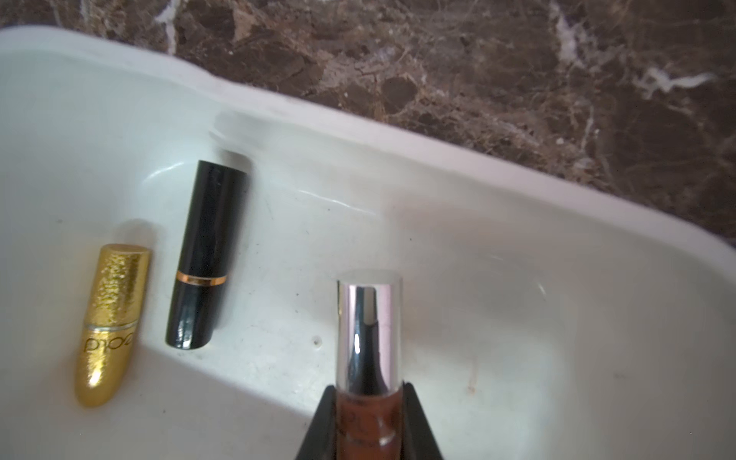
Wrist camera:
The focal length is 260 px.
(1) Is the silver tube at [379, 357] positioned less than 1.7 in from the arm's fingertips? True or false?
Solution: True
